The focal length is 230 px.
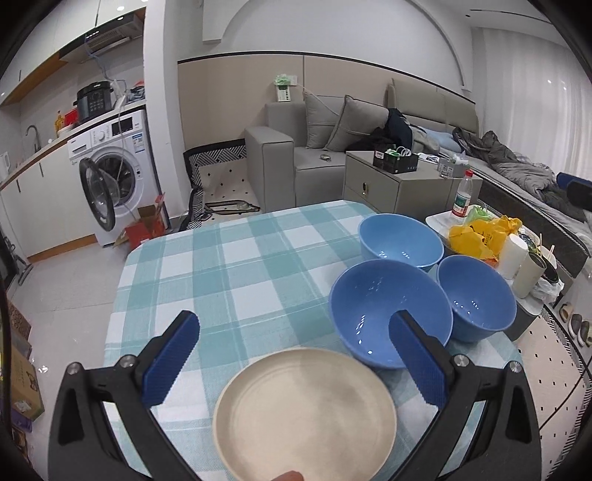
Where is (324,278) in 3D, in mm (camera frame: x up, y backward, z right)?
(-61, -425, 56)

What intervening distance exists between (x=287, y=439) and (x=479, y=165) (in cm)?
221.7

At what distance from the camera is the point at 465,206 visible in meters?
0.710

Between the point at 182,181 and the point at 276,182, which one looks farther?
the point at 182,181

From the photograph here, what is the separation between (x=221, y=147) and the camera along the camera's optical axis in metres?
1.702

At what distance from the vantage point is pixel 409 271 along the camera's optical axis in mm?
307

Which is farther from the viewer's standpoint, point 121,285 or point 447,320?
point 121,285

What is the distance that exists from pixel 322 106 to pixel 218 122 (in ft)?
2.763

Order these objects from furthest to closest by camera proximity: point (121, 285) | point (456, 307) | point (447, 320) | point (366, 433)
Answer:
point (121, 285), point (456, 307), point (447, 320), point (366, 433)

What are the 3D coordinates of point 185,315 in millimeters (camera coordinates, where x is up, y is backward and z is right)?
(-33, -97, -52)

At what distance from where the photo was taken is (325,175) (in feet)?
4.251

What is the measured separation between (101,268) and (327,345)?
151.6 centimetres

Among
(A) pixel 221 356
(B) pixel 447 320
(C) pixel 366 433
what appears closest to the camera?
(C) pixel 366 433

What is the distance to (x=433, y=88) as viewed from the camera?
6.064 feet

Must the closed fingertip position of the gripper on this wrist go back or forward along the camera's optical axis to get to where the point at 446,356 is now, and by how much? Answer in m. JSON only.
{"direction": "back", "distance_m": 0.064}

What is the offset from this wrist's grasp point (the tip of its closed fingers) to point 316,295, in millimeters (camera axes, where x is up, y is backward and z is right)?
(-51, -261, 38)

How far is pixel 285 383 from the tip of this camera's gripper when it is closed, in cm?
18.7

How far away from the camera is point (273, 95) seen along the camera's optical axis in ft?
5.184

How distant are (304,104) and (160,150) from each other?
3.787ft

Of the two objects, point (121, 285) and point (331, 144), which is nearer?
point (121, 285)

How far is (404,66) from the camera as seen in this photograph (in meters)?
1.653

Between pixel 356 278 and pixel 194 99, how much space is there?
6.099 ft

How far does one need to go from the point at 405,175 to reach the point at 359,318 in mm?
704

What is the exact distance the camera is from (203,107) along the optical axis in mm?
1473

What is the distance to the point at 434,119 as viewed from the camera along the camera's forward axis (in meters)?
1.943

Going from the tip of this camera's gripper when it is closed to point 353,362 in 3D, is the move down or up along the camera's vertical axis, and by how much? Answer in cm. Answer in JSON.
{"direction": "down", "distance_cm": 11.0}

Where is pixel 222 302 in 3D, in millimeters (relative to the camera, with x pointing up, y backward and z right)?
(-98, -377, -127)
